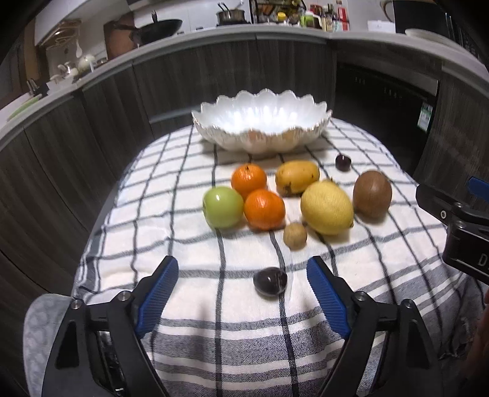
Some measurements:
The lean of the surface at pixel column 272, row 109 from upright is 44°.
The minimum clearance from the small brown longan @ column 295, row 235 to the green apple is 4.7 centimeters.
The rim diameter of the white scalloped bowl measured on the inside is 27.4 centimeters.
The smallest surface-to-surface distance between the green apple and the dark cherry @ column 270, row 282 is 6.2 centimeters.
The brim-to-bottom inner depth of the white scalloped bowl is 6.3 centimeters.
